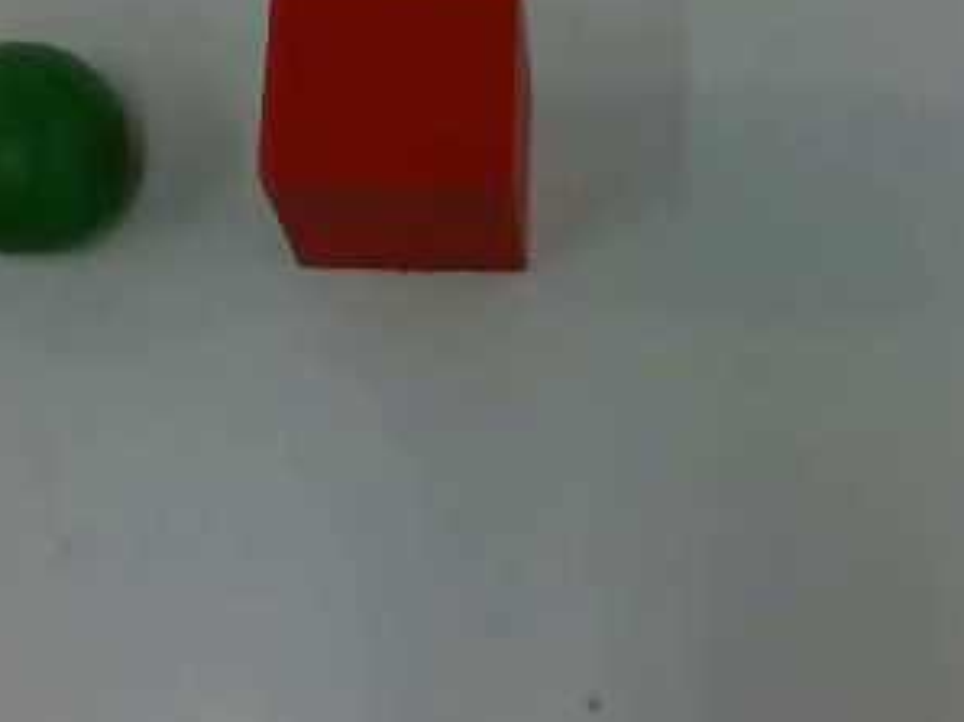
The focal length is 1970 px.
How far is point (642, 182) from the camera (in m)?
0.419
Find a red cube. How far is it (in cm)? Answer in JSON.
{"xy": [399, 111], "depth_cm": 36.8}
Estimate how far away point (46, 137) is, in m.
0.390
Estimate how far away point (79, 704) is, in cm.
38.7
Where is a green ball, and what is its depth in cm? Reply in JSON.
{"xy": [24, 147], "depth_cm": 38.8}
